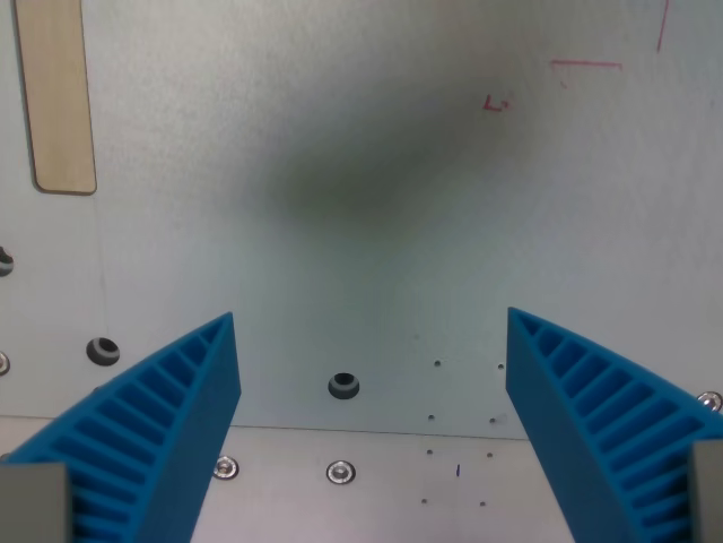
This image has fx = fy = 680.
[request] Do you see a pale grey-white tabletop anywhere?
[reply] Yes.
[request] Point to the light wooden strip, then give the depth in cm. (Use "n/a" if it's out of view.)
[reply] (x=54, y=96), 25.8 cm
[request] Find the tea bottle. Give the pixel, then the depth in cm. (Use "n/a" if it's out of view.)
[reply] n/a
